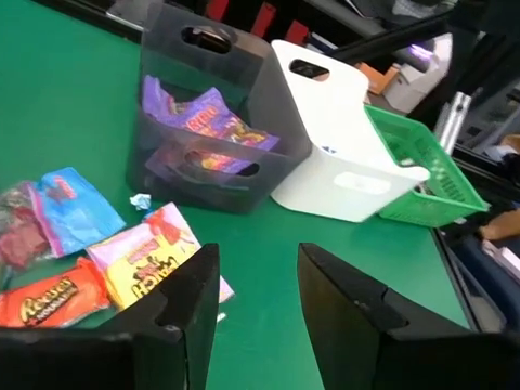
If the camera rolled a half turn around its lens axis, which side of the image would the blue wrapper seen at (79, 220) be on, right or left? right
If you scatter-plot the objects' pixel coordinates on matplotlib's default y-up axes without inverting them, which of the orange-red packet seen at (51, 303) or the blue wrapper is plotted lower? the blue wrapper
